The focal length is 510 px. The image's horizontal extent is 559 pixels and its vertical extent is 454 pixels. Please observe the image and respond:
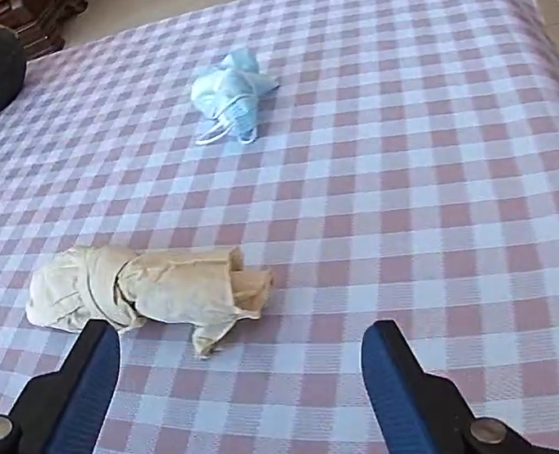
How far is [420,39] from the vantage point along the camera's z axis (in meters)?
0.347

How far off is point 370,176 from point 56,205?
0.733 ft

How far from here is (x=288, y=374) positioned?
0.203 m

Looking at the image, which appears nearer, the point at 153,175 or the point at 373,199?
the point at 373,199

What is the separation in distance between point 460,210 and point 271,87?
0.564 feet

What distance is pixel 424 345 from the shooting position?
7.61 inches

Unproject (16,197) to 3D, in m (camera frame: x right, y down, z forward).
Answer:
(-0.212, -0.022, 0.368)

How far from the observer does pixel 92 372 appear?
0.096m

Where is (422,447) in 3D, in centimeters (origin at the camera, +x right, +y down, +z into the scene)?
(2.5, 3.7, 7.8)

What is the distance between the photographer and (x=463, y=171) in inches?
9.81

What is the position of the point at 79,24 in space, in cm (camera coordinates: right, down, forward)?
(-95.4, -97.3, 215.3)

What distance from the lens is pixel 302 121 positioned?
31.9 cm

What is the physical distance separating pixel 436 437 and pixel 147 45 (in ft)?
1.667

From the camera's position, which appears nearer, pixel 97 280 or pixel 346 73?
pixel 97 280

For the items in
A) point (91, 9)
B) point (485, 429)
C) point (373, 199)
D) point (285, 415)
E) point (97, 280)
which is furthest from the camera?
point (91, 9)

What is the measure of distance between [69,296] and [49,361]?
4.5 centimetres

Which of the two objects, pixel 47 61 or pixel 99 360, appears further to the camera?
pixel 47 61

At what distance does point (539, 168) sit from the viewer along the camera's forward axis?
0.232 m

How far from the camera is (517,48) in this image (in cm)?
30.5

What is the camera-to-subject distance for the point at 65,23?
7.363 feet

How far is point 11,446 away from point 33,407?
1.1cm

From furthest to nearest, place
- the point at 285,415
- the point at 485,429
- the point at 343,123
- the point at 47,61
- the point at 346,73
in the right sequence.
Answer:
the point at 47,61 → the point at 346,73 → the point at 343,123 → the point at 285,415 → the point at 485,429

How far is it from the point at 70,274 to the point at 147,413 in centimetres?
7.9
